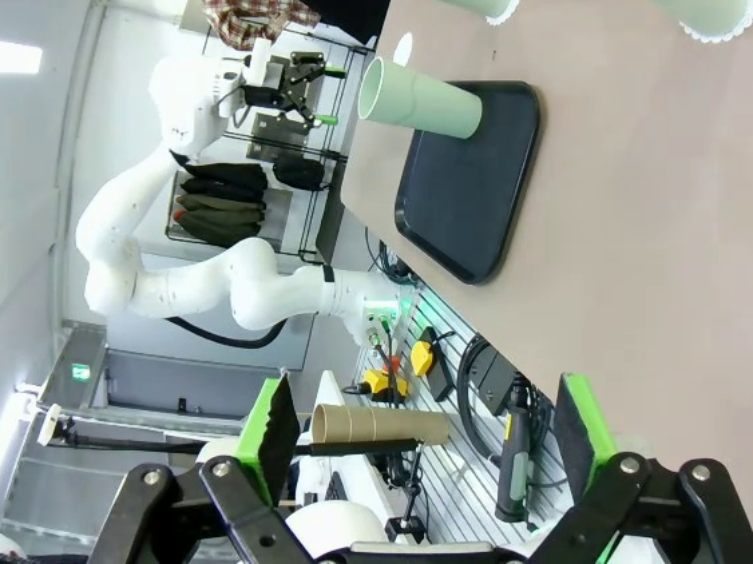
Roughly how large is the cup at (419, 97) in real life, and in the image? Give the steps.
Actual size: about 17.3 cm
Opposite edges: (362, 86), (482, 110)
Apparent size = sqrt((482 - 362)^2 + (110 - 86)^2) = 122 px
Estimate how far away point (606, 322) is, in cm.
41.4
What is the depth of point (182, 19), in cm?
347.9
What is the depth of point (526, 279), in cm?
52.7
